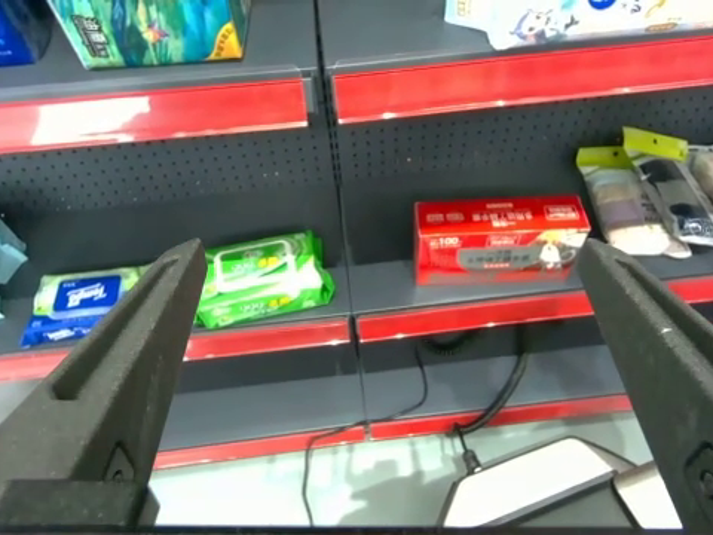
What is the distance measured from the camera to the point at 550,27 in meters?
0.352

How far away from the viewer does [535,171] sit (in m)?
0.774

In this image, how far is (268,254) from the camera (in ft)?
2.057

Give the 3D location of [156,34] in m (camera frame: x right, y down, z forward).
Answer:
(-0.147, -0.172, 0.357)

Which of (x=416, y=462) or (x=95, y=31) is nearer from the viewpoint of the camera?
(x=95, y=31)

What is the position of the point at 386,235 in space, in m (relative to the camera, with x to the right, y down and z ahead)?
(0.046, -0.048, 0.716)

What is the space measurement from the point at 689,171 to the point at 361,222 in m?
0.516

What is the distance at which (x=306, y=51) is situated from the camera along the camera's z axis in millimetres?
379

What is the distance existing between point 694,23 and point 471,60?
0.172 meters

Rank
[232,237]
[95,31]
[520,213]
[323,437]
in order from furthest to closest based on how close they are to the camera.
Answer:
[323,437], [232,237], [520,213], [95,31]

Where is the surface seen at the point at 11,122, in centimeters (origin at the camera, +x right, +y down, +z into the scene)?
(-26.2, -11.0, 36.6)

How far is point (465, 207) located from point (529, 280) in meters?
0.139

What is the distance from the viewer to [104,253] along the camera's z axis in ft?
2.375

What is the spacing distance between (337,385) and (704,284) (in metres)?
0.611

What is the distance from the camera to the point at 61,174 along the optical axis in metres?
0.734

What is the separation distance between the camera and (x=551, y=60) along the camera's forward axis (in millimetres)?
368

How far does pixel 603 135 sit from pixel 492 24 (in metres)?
0.507

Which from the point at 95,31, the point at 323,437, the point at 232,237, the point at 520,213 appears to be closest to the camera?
the point at 95,31

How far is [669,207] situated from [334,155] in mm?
487

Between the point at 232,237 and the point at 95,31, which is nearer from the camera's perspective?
the point at 95,31

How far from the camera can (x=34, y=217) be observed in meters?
0.779

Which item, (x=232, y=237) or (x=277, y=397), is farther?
(x=277, y=397)

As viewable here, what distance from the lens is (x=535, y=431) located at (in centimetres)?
94.2
